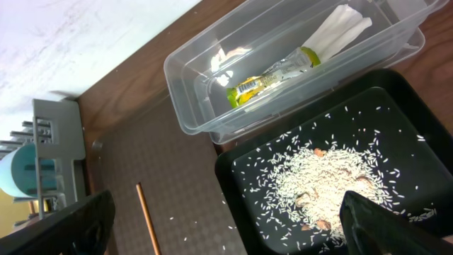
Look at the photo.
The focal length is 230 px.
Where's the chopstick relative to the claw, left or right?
Left.
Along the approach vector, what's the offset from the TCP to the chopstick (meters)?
0.294 metres.
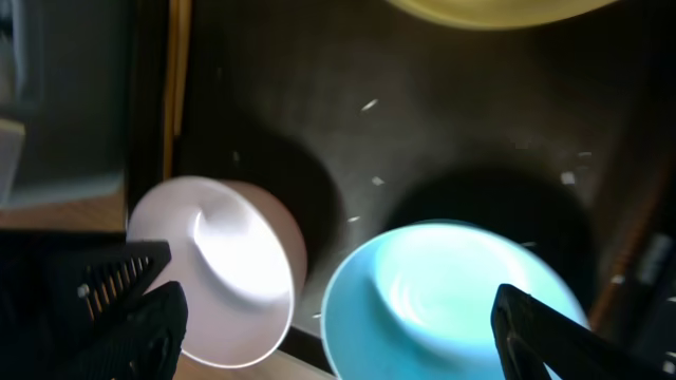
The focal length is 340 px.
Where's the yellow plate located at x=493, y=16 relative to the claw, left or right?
Right.
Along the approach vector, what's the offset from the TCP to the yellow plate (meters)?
0.110 metres.
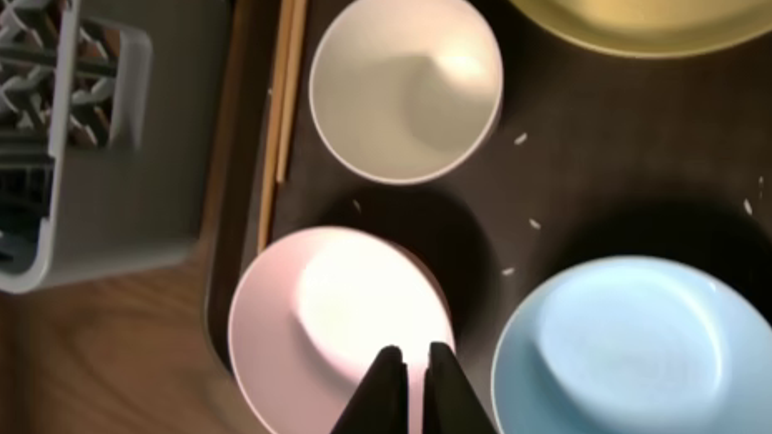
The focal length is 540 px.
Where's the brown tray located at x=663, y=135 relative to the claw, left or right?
Right.
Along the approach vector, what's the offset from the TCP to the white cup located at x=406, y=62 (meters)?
0.208 metres.
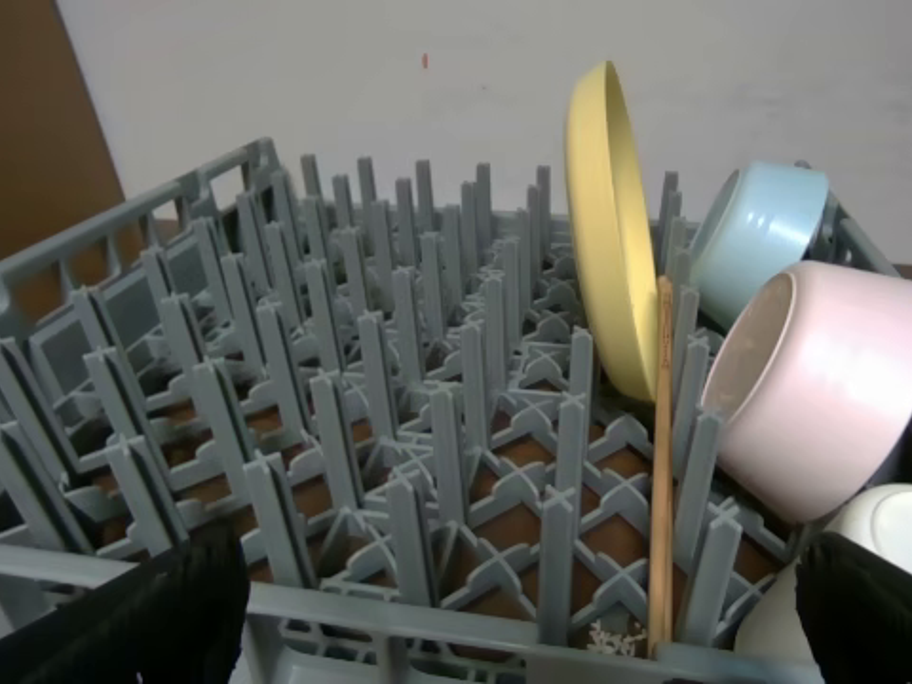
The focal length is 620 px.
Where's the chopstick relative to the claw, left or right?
Right.
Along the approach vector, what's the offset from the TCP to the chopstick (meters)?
0.155 metres.
